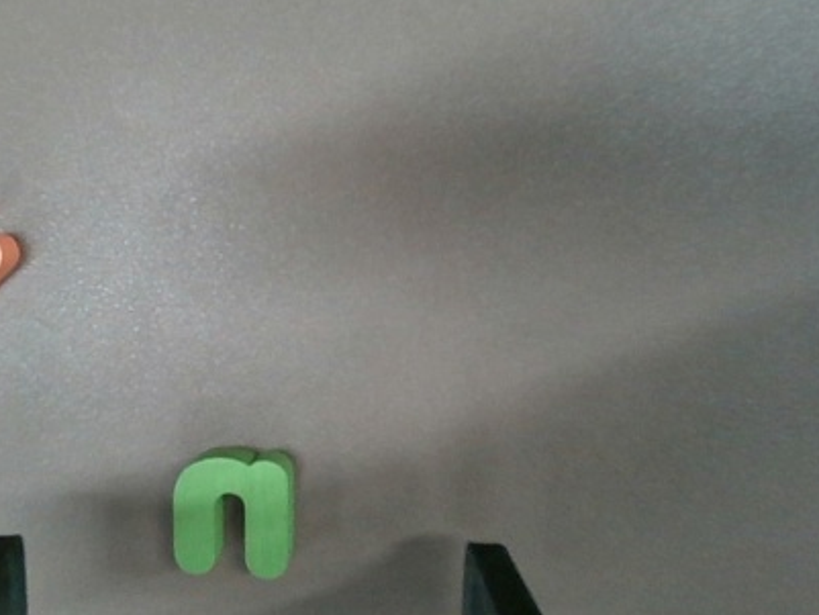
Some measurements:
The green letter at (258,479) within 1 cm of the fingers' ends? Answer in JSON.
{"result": false}

